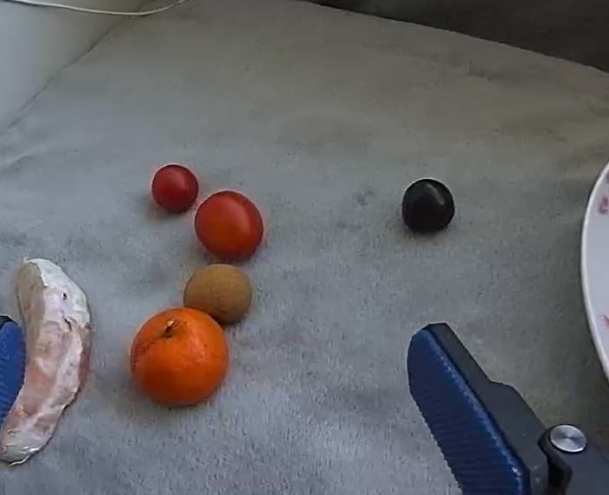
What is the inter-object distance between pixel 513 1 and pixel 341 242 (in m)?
0.20

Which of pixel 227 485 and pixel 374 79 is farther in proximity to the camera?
pixel 374 79

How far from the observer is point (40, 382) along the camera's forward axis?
205 millimetres

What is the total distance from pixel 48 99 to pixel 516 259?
1.155ft

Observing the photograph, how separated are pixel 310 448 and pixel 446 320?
2.95 inches

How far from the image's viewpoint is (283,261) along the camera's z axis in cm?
24.9

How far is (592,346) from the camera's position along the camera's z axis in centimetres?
19.3

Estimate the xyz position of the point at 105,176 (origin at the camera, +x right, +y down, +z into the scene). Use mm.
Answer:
(-121, -42, 306)

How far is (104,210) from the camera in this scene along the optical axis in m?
0.28

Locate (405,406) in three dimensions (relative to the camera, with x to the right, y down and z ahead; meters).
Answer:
(0.040, 0.061, 0.197)

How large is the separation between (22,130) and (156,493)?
295 millimetres

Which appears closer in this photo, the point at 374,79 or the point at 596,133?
the point at 596,133

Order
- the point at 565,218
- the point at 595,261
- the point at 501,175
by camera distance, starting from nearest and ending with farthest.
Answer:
1. the point at 595,261
2. the point at 565,218
3. the point at 501,175

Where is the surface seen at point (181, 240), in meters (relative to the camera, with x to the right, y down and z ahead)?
(-0.063, -0.003, 0.268)

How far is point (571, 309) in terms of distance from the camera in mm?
205

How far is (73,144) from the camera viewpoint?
1.087ft

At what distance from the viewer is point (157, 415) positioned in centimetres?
21.0

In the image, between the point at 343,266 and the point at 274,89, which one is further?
the point at 274,89

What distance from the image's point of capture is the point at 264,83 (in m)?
0.33

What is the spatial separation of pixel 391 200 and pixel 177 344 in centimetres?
12.4

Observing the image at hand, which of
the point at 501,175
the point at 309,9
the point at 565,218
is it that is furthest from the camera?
the point at 309,9

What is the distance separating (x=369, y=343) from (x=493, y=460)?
0.14 m

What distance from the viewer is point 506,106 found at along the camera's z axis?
0.906 ft
